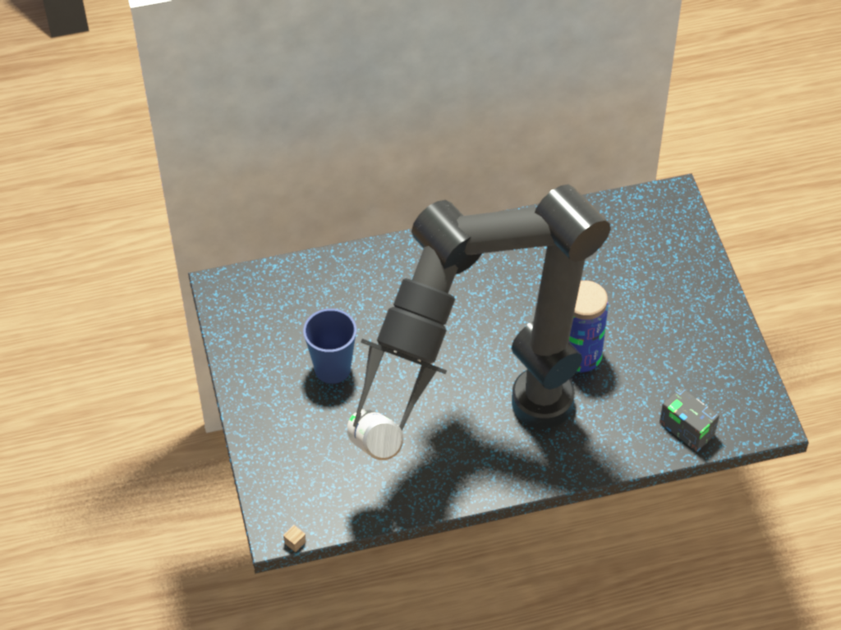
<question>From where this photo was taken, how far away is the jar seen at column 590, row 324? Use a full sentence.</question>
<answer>From the lens, the jar seen at column 590, row 324 is about 8.9 feet away.</answer>
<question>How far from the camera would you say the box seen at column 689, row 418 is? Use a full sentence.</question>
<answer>The camera is separated from the box seen at column 689, row 418 by 8.9 feet.</answer>
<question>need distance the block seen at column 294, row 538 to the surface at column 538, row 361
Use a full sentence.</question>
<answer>The straight-line distance between the block seen at column 294, row 538 and the surface at column 538, row 361 is 1.3 feet.</answer>
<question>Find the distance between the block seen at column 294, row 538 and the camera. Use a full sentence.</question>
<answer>Relative to the camera, the block seen at column 294, row 538 sits at a depth of 8.6 feet.</answer>
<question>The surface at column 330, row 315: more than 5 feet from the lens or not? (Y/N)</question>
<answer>Y</answer>
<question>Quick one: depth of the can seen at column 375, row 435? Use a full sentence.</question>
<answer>The distance between the camera and the can seen at column 375, row 435 comes out to 8.1 feet.</answer>
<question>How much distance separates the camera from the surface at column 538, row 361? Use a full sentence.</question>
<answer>The surface at column 538, row 361 lies at roughly 8.7 feet from the camera.</answer>
